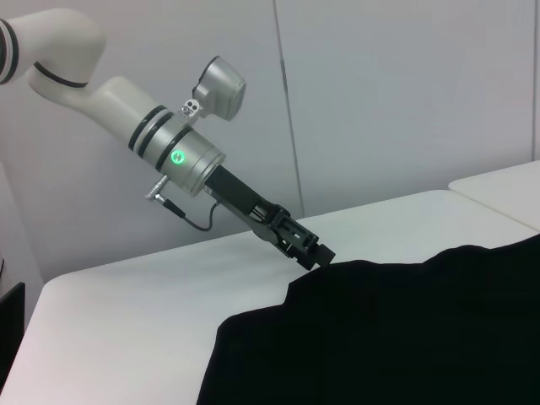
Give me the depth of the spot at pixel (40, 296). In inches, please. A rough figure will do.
25 inches
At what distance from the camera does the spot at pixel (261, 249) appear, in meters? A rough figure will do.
0.68 meters
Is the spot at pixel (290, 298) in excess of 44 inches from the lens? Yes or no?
no
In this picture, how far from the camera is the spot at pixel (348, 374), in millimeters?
408 millimeters
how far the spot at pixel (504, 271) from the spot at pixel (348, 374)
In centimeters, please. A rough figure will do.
21 centimeters
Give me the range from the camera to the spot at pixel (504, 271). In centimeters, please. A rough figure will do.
52 centimeters
